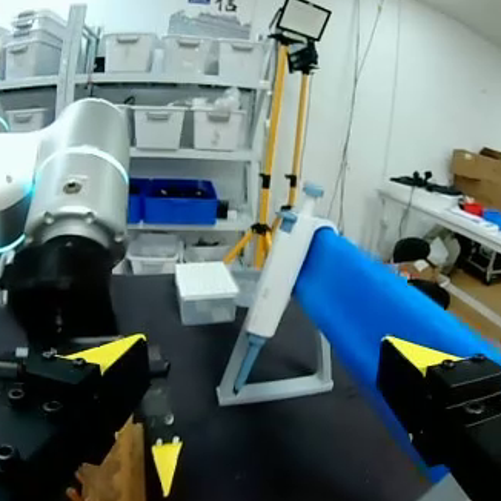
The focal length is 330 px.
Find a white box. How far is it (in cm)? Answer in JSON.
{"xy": [206, 286], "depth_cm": 56.9}
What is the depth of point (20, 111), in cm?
137.9
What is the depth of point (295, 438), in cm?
33.9
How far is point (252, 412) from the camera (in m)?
0.377
